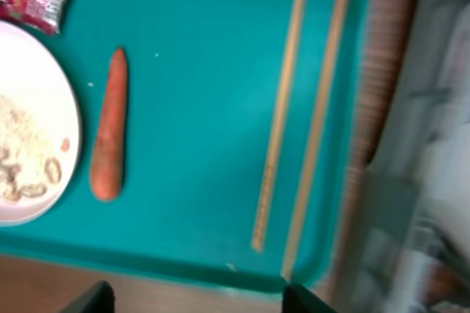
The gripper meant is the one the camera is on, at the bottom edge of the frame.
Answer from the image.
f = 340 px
Q: By how much should the gripper move forward to bring its tips level with the plate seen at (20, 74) in centimeters? Write numbers in words.
A: Twenty-four centimetres.
Q: Which way to the plate from the tool tip, left or right?
A: Left.
Q: wrist cam: the plate above or below the jaws' center line, how far
(Unit: centimeters) Write numbers in words.
A: Up three centimetres.
